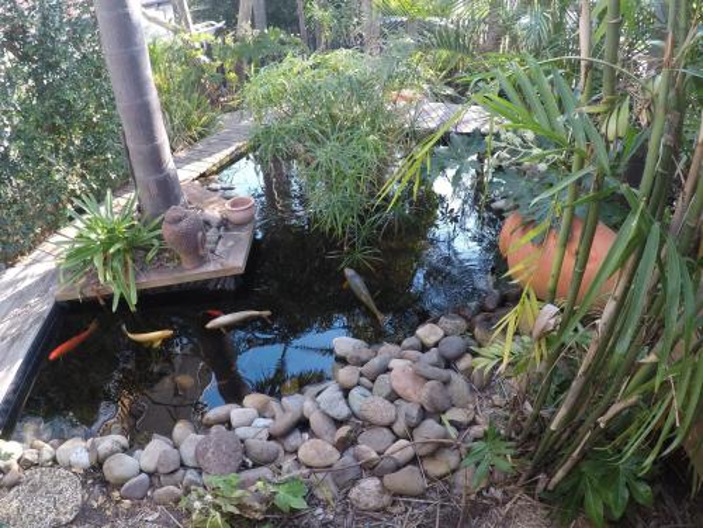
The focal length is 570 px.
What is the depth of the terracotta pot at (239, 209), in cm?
393.8
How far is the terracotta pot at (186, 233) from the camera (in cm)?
335.5
